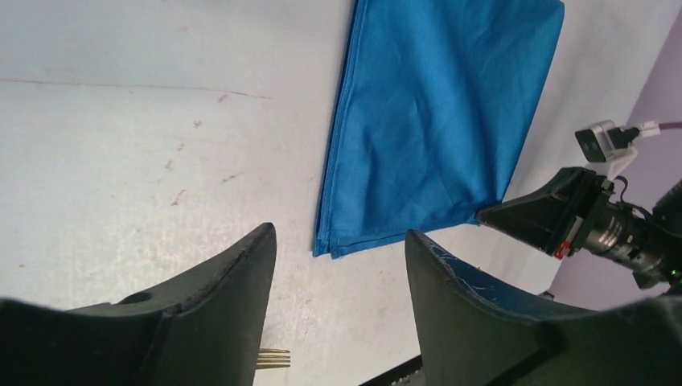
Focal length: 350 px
Give the range difference of the spot at pixel (x=364, y=314) relative to the spot at pixel (x=98, y=116). [metres] Return JSON.
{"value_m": 0.195}
Depth of the spot at pixel (x=350, y=280) from the viewer in metres? Return JSON.
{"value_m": 0.318}
Please determine how far apart the spot at pixel (x=350, y=280) and the spot at pixel (x=74, y=101) are. [metres] Return JSON.
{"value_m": 0.241}
Would the spot at pixel (x=74, y=101) be farther from the viewpoint than the spot at pixel (x=657, y=190)? Return JSON.
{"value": false}
the camera and the spot at pixel (x=565, y=267) less than 1.8 m apart? Return JSON.
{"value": true}
Please tell me the depth of the spot at pixel (x=3, y=219) as seen from the camera. [metres] Return JSON.
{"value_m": 0.153}
how far between the spot at pixel (x=3, y=219) and the spot at pixel (x=364, y=314)
[metres] Return JSON.
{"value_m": 0.288}
